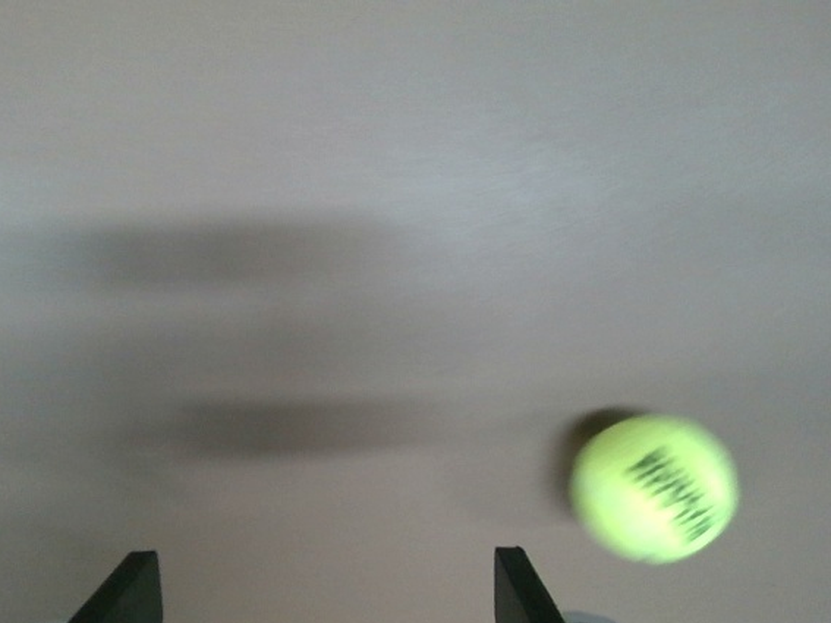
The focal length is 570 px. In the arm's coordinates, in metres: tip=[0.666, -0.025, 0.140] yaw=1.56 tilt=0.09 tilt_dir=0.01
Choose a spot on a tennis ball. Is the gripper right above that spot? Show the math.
Tennis ball: at (652, 480)
Where the gripper would land: (341, 413)
Gap right in the picture ≈ 0.141 m
Gap up in the picture ≈ -0.016 m
Picture right, in the arm's axes = (cos(yaw), sin(yaw)) = (cos(1.56), sin(1.56)) = (0.011, 1.000)
Picture up, in the arm's axes = (-sin(yaw), cos(yaw)) = (-1.000, 0.011)
Move = gap right · picture right + gap up · picture up = 0.141 · (0.011, 1.000) + (-0.016) · (-1.000, 0.011) = (0.018, 0.141) m
Target = tip + move = (0.666, -0.025) + (0.018, 0.141) = (0.684, 0.116) m
Length of the move = √(0.018² + 0.141²) = 0.142 m
Lined up (within 0.02 m)? 0.142 ≥ 0.02, so no
